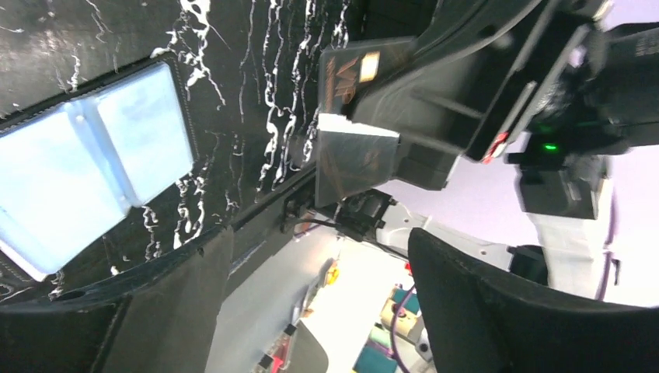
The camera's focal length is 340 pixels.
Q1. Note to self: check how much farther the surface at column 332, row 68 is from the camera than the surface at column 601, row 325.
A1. 100 millimetres

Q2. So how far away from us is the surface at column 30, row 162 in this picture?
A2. 185 millimetres

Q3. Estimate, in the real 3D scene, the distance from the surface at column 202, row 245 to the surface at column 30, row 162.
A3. 144 millimetres

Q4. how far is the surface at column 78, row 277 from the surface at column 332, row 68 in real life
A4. 251 millimetres

